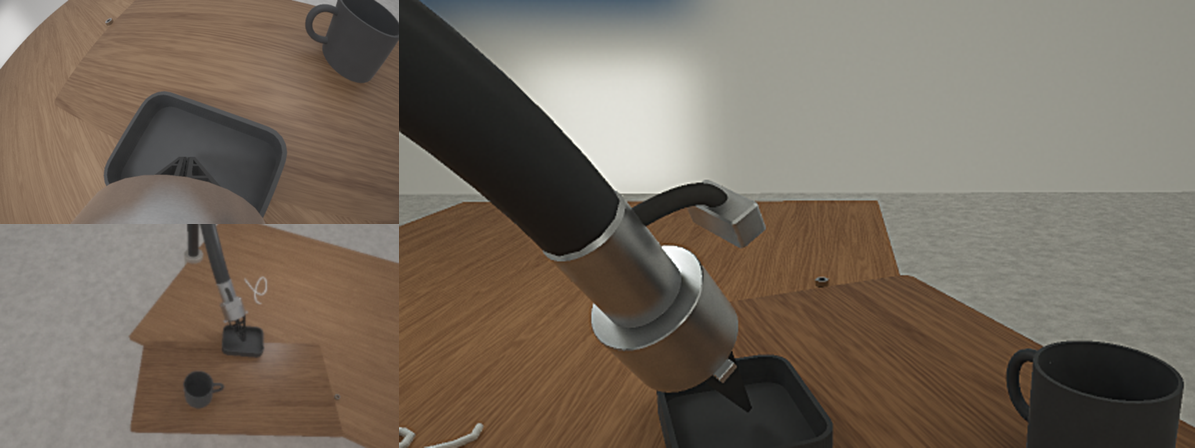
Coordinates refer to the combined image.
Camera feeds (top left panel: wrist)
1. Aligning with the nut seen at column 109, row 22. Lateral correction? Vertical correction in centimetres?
Left: 18.3 centimetres and up: 20.7 centimetres.
